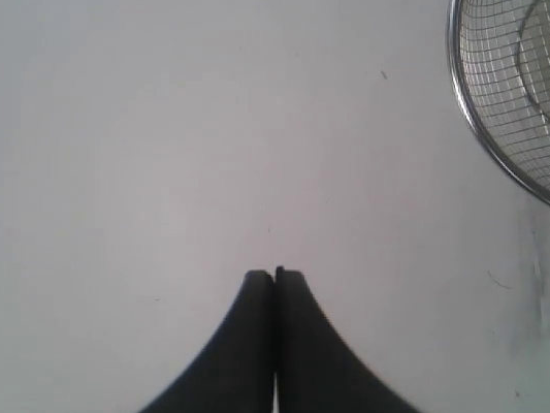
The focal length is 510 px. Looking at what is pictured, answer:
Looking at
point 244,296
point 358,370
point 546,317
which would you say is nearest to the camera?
point 358,370

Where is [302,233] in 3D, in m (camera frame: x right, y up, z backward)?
(0.018, -0.018, -0.330)

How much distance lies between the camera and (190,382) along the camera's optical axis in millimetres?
74

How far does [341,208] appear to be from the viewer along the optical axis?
32.6cm

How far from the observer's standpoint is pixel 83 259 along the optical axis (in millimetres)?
348

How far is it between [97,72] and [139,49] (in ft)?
0.111

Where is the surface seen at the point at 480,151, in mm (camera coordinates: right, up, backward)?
(126, 34, -314)

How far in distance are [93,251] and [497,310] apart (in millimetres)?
262

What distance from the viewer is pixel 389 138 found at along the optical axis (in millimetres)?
320

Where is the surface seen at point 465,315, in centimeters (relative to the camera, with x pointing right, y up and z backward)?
(11.7, -6.6, -32.1)

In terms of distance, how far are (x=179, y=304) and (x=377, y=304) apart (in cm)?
12.9

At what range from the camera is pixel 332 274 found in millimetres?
329

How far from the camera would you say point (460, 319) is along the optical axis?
1.053 ft

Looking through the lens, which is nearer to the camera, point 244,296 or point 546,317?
point 244,296

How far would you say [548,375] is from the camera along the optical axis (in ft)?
1.035

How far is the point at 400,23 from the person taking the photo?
31.5 centimetres

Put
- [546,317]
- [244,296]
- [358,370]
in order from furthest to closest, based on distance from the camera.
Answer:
[546,317] → [244,296] → [358,370]

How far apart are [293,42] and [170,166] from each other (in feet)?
0.377

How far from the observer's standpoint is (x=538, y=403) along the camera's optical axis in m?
0.317

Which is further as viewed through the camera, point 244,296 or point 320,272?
point 320,272

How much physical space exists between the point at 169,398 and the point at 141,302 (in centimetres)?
28.6

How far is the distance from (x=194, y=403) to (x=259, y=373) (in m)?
0.013
